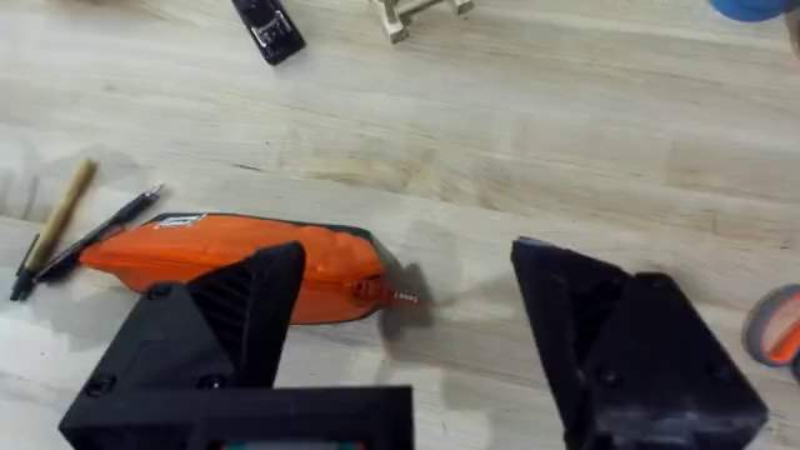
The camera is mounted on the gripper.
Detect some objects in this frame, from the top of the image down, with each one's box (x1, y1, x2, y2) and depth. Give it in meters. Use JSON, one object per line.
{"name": "brown cardboard pen", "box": [10, 159, 96, 301], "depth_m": 0.426}
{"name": "black pen", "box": [34, 184, 164, 282], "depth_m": 0.426}
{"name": "orange pencil case", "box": [80, 214, 400, 324], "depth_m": 0.326}
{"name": "orange and grey scissors", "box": [744, 285, 800, 381], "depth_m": 0.343}

